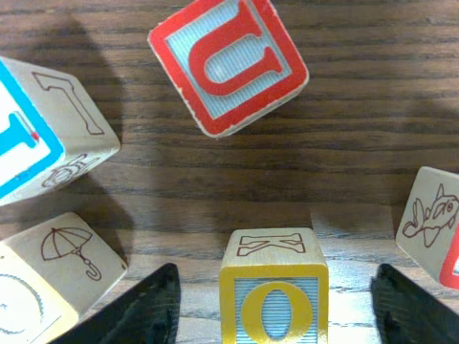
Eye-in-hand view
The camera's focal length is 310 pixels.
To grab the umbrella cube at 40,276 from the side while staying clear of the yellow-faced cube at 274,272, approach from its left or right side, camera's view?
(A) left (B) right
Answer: (A) left
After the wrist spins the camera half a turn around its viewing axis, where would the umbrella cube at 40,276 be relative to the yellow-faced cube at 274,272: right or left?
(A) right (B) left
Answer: (A) right
